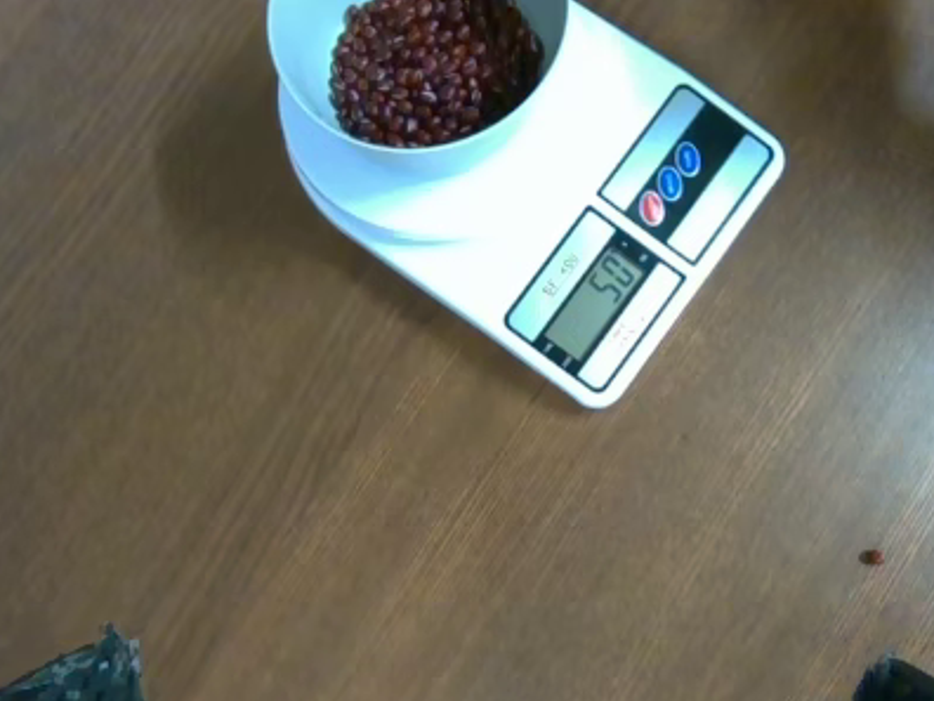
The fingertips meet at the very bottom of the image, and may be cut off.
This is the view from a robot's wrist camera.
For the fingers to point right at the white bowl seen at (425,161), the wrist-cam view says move up.
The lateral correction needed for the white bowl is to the left.
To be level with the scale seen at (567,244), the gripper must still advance 27.6 centimetres.
